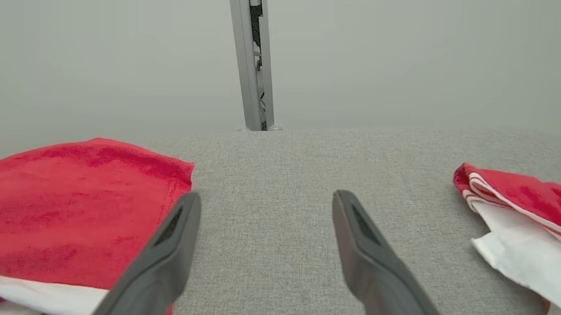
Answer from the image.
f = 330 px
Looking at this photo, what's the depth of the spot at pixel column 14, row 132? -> From the lens, the spot at pixel column 14, row 132 is about 76.4 centimeters away.
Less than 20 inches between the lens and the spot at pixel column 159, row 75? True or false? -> false
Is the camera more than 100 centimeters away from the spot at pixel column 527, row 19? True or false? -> false
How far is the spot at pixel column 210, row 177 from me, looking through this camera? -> In camera coordinates, the spot at pixel column 210, row 177 has a depth of 32.7 centimeters.
